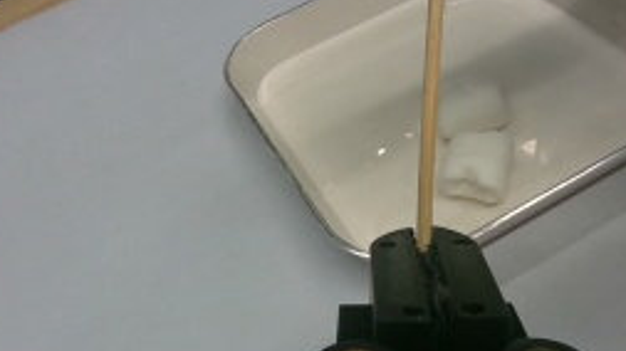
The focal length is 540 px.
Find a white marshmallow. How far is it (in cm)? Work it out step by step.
Position in the image: (476, 166)
Edge pixels: (470, 197), (483, 131)
Size in the image = sqrt((483 - 470)^2 + (197 - 131)^2) = 67 px
Physical size: about 2.3 cm
Distance from the camera = focal length * physical size / size in the image = 540 * 2.3 / 67 = 18.5 cm
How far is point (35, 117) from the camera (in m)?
0.27
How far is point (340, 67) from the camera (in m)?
0.24
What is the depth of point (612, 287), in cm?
16.2
